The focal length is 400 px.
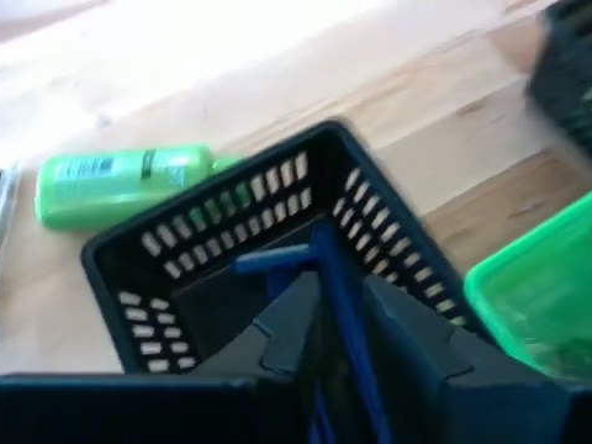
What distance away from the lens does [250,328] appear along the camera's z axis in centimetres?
7.2

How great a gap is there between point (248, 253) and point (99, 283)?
2.79 inches

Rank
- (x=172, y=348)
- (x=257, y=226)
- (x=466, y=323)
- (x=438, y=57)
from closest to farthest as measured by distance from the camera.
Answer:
1. (x=466, y=323)
2. (x=172, y=348)
3. (x=257, y=226)
4. (x=438, y=57)

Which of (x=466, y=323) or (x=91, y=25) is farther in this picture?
(x=91, y=25)

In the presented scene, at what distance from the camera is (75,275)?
0.19m

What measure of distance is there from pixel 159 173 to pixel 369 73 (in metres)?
0.13

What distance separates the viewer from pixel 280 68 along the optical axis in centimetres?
23.4

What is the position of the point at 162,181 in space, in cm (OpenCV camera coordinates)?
(-6.0, -1.8, 18.0)

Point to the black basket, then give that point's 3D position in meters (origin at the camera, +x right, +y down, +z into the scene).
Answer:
(175, 247), at (-0.049, 0.010, 0.165)

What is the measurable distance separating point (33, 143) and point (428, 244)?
20.7 cm

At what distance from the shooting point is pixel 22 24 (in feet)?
0.80

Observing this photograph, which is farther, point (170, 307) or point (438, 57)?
point (438, 57)

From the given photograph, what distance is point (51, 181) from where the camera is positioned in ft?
0.59

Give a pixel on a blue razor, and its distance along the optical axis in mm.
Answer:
(329, 296), 177 mm

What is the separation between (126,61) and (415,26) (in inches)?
6.94

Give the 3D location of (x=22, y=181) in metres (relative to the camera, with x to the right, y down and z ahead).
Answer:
(-0.141, -0.021, 0.206)

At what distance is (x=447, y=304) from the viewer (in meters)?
0.14

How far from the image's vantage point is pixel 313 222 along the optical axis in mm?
194

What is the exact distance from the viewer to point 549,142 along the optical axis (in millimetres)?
219
